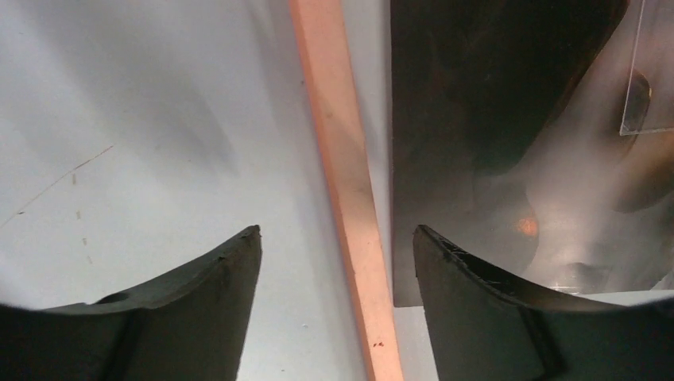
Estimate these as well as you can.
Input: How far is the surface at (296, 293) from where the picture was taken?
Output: 0.194 m
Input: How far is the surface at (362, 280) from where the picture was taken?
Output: 0.172 m
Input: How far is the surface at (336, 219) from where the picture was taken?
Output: 0.167 m
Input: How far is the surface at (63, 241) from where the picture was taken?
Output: 0.181 m
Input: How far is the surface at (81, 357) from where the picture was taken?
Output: 0.050 m
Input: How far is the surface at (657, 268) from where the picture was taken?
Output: 0.192 m
